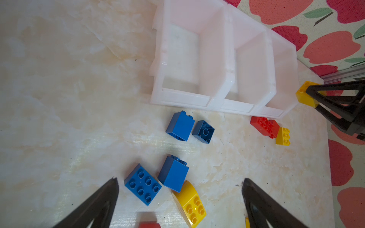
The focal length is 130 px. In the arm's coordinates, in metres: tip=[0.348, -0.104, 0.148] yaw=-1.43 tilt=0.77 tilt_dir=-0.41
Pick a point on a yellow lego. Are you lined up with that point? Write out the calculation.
Yellow lego: pixel (304, 94)
Spot straight below the gripper: (144, 156)
Offset right in the image ≈ 0.240 m
Offset up in the image ≈ 0.097 m
Image right, in the arm's axes = (cos(yaw), sin(yaw)) = (cos(-1.43), sin(-1.43)) = (0.140, -0.990)
Image up, in the arm's axes = (-sin(yaw), cos(yaw)) = (0.990, 0.140)
Move = offset right × image right + offset up × image up = 0.240 × (0.140, -0.990) + 0.097 × (0.990, 0.140) = (0.130, -0.224) m
Target = tip + move = (0.348, -0.104) + (0.130, -0.224) = (0.478, -0.328) m
Length of the move = √(0.130² + (-0.224)²) = 0.259 m
Lined up (within 0.02 m)? 0.259 ≥ 0.02, so no
